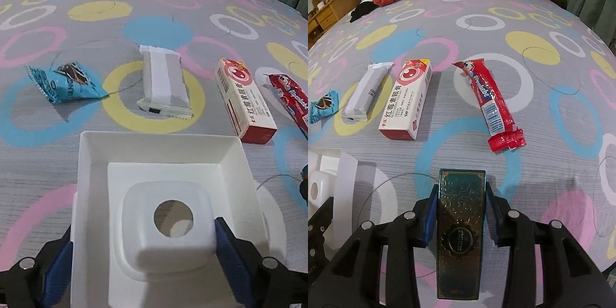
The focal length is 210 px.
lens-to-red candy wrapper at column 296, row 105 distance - 0.204 metres
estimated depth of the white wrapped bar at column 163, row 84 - 0.185 metres
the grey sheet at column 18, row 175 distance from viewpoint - 0.131 metres
